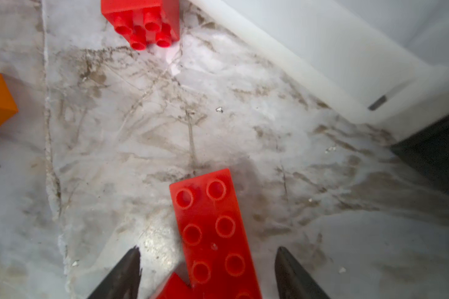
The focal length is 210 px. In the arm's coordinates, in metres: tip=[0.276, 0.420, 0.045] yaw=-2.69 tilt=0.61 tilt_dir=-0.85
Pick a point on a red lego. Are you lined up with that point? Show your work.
Red lego: pixel (225, 287)
Spot straight below the gripper: (207, 255)
Error right in the image ≈ 0.009 m
Error up in the image ≈ -0.013 m
Image right, in the arm's axes = (cos(yaw), sin(yaw)) = (cos(-2.69), sin(-2.69)) = (-0.900, -0.436)
Image up, in the arm's axes = (-sin(yaw), cos(yaw)) = (0.436, -0.900)
Move = error right × image right + error up × image up = 0.009 × (-0.900, -0.436) + (-0.013) × (0.436, -0.900) = (-0.014, 0.008) m
Goal = tip + move = (0.276, 0.420) + (-0.014, 0.008) = (0.262, 0.428) m
Length of the move = √((-0.014)² + 0.008²) = 0.016 m
Lined up (within 0.02 m)? 0.016 < 0.02, so yes
